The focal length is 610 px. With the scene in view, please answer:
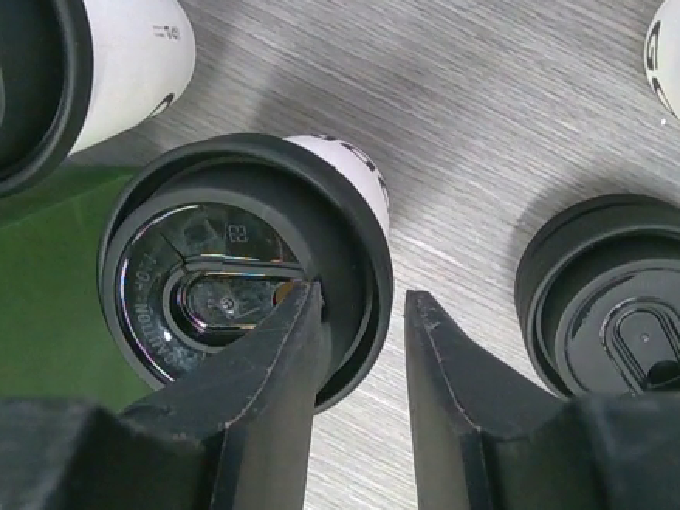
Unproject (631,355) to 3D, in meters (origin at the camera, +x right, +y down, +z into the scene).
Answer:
(0.113, 0.039, 0.231)

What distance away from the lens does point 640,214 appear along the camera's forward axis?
8.98 inches

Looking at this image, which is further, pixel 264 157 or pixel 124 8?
pixel 124 8

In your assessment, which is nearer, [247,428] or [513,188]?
[247,428]

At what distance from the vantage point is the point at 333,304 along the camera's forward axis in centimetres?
15.5

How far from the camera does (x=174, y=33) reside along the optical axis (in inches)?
9.44

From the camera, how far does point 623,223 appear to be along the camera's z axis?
225 mm

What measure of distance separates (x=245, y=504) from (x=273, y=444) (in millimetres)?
16

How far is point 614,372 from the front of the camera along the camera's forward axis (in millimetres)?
234

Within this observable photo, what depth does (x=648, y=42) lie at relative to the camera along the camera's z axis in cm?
21.9

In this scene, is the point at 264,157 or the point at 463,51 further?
the point at 463,51

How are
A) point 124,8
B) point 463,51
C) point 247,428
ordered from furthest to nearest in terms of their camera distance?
point 463,51 → point 124,8 → point 247,428

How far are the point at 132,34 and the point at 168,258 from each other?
0.089m

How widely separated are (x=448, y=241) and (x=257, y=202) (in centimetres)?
14.7

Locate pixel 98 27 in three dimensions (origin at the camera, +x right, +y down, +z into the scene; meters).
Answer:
(-0.071, -0.067, 0.179)

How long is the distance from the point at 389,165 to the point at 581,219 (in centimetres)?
8.5

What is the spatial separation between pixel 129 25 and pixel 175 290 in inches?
3.82

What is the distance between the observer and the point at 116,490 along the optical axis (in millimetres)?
42

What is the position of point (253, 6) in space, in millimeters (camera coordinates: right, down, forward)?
(-37, -107, 258)

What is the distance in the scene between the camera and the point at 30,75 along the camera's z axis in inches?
6.31

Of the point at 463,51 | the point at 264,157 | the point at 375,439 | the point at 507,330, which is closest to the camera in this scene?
the point at 264,157

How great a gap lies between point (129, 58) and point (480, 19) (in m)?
0.137

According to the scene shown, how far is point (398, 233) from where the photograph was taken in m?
0.278
